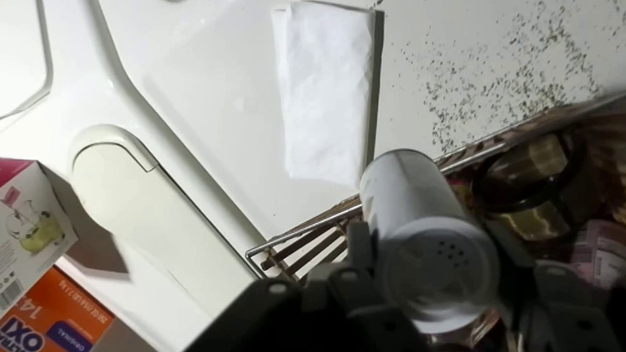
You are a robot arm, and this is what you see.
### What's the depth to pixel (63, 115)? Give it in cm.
around 51.8 cm

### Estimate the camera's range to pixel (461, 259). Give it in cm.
around 14.4 cm

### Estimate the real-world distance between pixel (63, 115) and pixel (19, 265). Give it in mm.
around 176 mm

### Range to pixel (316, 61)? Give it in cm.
around 40.6 cm

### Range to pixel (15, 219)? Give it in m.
around 0.538 m

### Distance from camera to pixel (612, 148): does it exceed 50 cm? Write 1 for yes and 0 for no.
0

